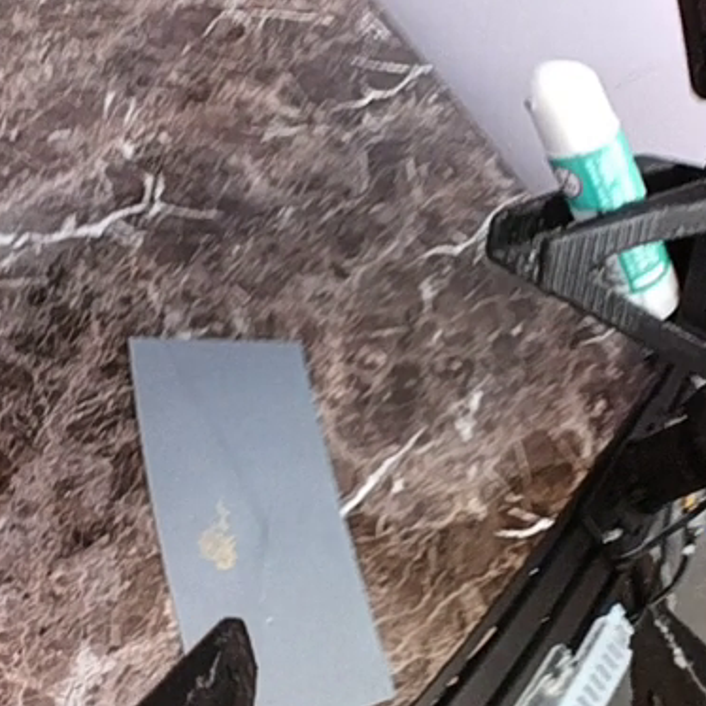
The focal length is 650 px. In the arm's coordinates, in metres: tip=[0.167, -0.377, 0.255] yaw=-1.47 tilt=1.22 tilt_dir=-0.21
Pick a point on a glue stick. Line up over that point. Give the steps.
Glue stick: pixel (574, 121)
Where the gripper would land: (114, 683)
Error right in the image ≈ 0.021 m
Error up in the image ≈ 0.122 m
Image right, in the arm's axes = (cos(yaw), sin(yaw)) = (cos(-1.47), sin(-1.47)) = (0.101, -0.995)
Image up, in the arm's axes = (-sin(yaw), cos(yaw)) = (0.995, 0.101)
Move = error right × image right + error up × image up = 0.021 × (0.101, -0.995) + 0.122 × (0.995, 0.101) = (0.124, -0.009) m
New position = tip + move = (0.167, -0.377) + (0.124, -0.009) = (0.291, -0.386) m
Length of the move = √(0.124² + (-0.009)²) = 0.124 m
Lined up to begin with (within 0.02 m)? 0.124 ≥ 0.02, so no
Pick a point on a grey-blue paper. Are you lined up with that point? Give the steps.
Grey-blue paper: pixel (255, 542)
Where the gripper would land: (114, 683)
Error right in the image ≈ 0.062 m
Error up in the image ≈ 0.087 m
Image right, in the arm's axes = (cos(yaw), sin(yaw)) = (cos(-1.47), sin(-1.47)) = (0.101, -0.995)
Image up, in the arm's axes = (-sin(yaw), cos(yaw)) = (0.995, 0.101)
Move = error right × image right + error up × image up = 0.062 × (0.101, -0.995) + 0.087 × (0.995, 0.101) = (0.093, -0.053) m
New position = tip + move = (0.167, -0.377) + (0.093, -0.053) = (0.260, -0.430) m
Length of the move = √(0.093² + (-0.053)²) = 0.107 m
Lined up (within 0.02 m)? 0.107 ≥ 0.02, so no
